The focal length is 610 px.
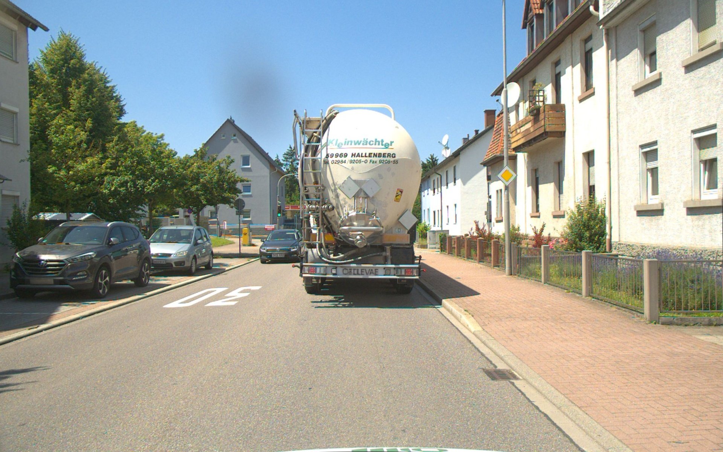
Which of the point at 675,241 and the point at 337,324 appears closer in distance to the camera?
the point at 337,324

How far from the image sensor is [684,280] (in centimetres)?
1020

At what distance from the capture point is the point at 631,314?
9510 mm

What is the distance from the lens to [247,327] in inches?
366

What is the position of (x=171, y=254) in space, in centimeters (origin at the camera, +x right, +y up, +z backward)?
(-636, -101, -1978)

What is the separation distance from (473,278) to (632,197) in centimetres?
465

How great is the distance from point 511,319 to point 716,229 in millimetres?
5785

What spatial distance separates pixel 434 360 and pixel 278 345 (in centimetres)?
219

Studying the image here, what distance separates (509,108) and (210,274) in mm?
13771

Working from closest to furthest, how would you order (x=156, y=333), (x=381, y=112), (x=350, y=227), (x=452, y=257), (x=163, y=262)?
(x=156, y=333) < (x=350, y=227) < (x=381, y=112) < (x=163, y=262) < (x=452, y=257)

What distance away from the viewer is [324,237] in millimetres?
11834

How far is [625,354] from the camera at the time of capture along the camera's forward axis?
7088 millimetres

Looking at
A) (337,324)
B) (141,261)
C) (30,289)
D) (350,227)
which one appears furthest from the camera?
(141,261)

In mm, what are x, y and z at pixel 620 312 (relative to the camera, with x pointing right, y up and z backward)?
(4084, -1383, -9830)

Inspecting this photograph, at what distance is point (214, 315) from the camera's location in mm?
10929

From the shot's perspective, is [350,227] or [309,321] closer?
[309,321]

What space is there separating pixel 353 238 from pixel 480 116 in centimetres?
4298

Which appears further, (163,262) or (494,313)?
(163,262)

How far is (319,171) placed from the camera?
38.2 ft

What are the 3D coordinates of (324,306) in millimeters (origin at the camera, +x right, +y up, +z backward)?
(-845, -1565, -11848)

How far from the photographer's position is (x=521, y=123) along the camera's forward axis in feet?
77.9

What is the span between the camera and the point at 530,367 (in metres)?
6.70

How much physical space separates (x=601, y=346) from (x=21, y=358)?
7.28 m
